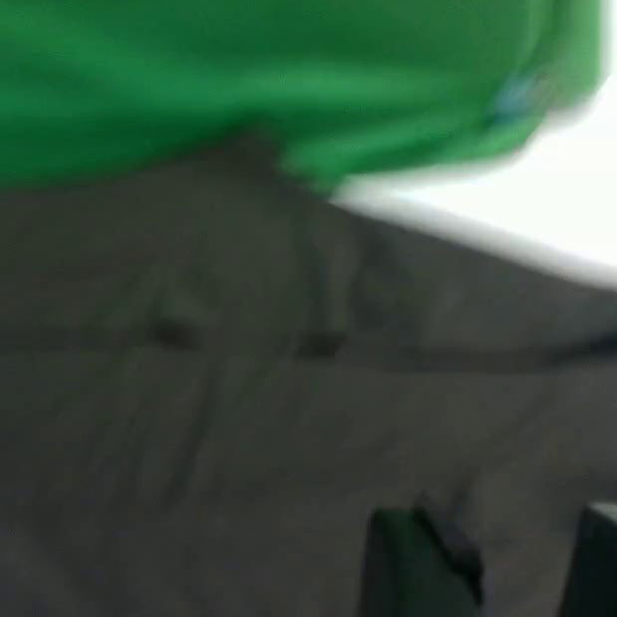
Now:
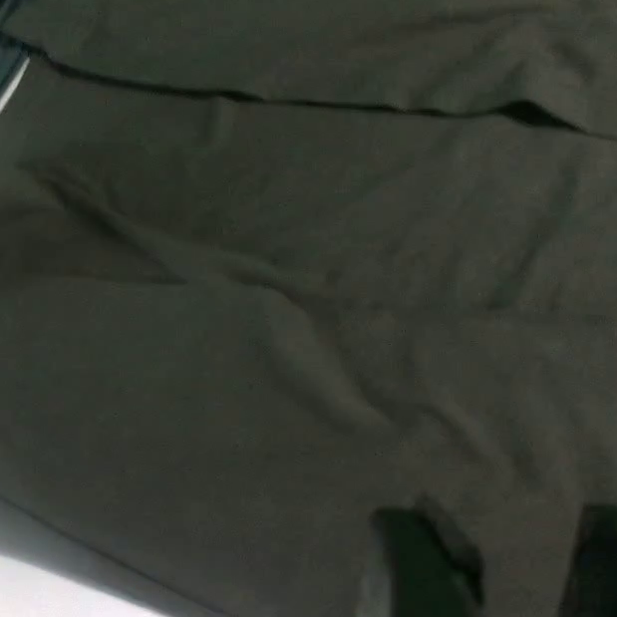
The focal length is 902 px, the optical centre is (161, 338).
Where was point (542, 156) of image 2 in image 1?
[191, 366]
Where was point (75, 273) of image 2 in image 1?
out of view
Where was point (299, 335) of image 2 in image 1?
[15, 553]
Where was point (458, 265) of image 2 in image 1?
[138, 468]
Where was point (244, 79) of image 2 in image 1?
out of view
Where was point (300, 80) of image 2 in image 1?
out of view
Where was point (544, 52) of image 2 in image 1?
[181, 280]
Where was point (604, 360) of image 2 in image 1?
[257, 530]
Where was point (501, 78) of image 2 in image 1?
[151, 305]
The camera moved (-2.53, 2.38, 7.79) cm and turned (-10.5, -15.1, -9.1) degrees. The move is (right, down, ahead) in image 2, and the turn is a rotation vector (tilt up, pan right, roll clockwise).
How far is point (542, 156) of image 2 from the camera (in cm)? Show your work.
Same point in image 1: (191, 366)
Lens distortion: small
With the camera's turn undone = (191, 366) rotated by (10.5, 15.1, 9.1) degrees = (447, 221)
Parallax in x = 447 - 542 = -95 px
Pixels from centre = 447 - 161 = 286 px
Depth = (focal length * move right - pixels from centre * move ahead) / parallax = (902 * (-2.53) - 286 * 7.79) / (-95) = (-2282.06 - 2227.94) / (-95) = -4510 / (-95) = 47.5 cm
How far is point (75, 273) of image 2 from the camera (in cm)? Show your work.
Same point in image 1: out of view, so can't triangulate
Estimated depth: about 53.2 cm
